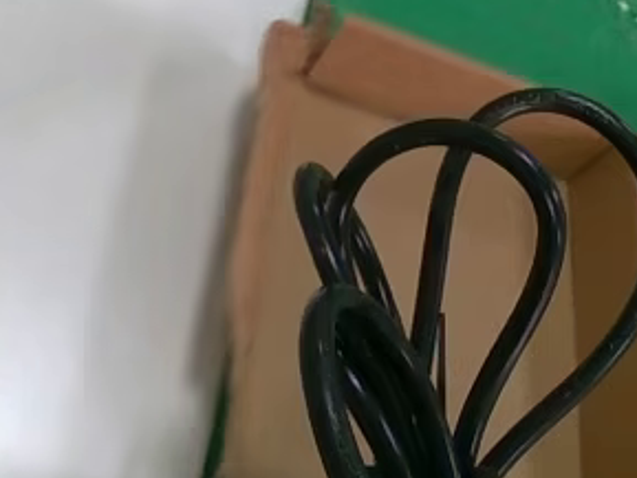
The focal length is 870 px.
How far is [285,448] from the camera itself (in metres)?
0.359

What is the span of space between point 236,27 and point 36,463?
9.41 inches

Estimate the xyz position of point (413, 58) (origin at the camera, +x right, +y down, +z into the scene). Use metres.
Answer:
(0.047, -0.090, 0.424)

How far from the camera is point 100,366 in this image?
0.363 metres

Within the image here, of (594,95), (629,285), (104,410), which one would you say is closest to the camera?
(104,410)

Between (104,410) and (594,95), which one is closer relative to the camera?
(104,410)

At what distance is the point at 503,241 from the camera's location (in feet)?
1.515

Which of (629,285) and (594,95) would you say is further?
(594,95)

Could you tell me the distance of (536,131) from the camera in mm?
464

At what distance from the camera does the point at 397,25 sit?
496 millimetres

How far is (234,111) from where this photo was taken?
43.7 cm

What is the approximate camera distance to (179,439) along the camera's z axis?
364mm

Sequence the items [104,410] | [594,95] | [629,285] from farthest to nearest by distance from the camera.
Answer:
[594,95] → [629,285] → [104,410]

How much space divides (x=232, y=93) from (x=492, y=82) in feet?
0.436

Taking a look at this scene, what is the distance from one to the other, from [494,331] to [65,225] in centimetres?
21.2

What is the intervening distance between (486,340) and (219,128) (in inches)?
6.66

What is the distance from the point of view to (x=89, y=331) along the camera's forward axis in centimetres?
36.7

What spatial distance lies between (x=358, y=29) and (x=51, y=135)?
150mm

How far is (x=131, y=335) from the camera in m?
0.373

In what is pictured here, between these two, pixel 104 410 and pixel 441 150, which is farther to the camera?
pixel 441 150

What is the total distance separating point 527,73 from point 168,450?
0.314 meters

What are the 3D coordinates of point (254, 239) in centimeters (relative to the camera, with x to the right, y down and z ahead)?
(-2.7, 0.0, 37.1)

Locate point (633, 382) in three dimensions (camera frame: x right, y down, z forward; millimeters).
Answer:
(152, 69, 412)
